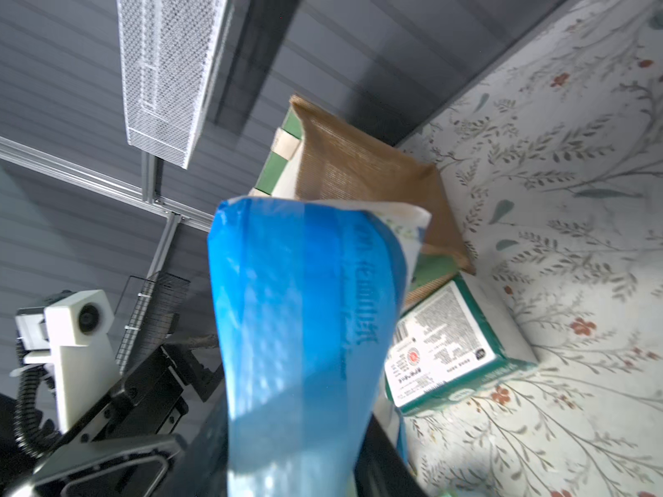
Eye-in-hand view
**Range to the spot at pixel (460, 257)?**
0.351 metres

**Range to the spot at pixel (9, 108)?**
0.542 metres

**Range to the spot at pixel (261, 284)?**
0.062 metres

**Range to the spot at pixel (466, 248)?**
0.366 metres

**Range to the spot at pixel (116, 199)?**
0.781 metres

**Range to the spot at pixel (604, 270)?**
0.262 metres

